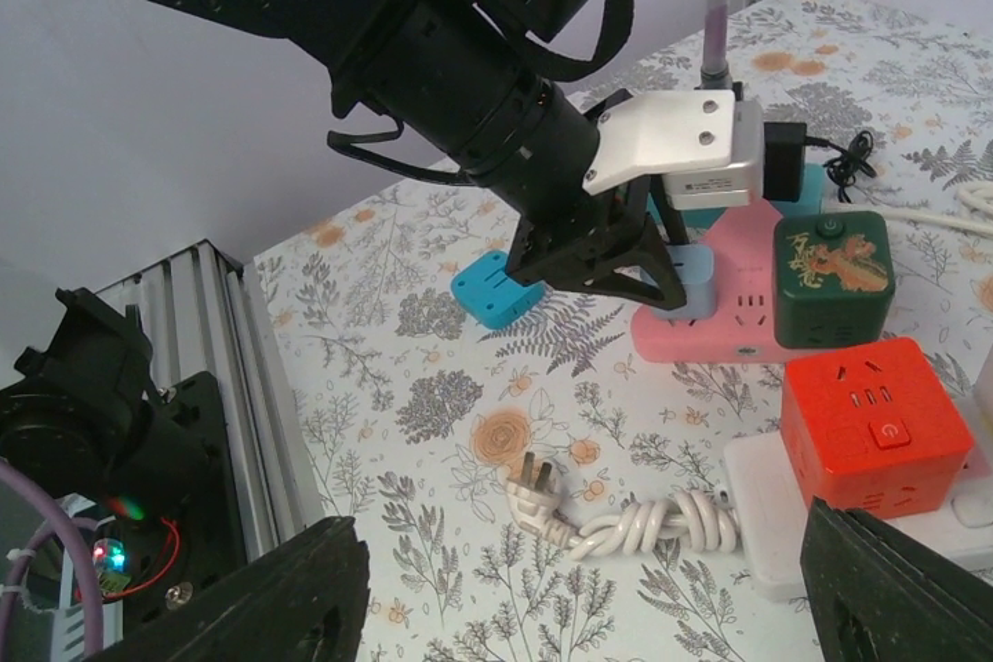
The dark green cube plug within 600 millimetres of the fingers' ends?
A. Yes B. No
Answer: A.
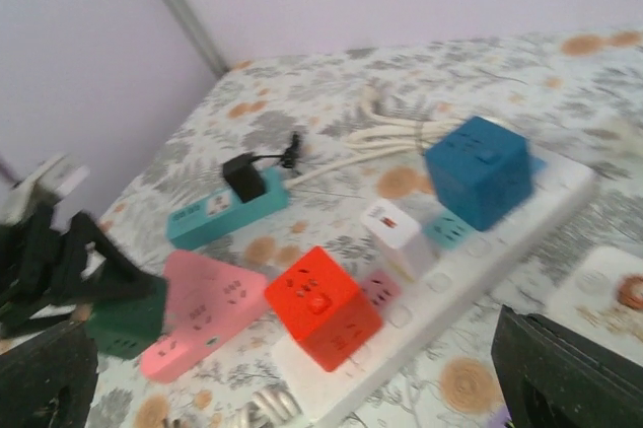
The pink block at (x=216, y=301) within 660 millimetres of the fingers' ends?
A. Yes B. No
Answer: A.
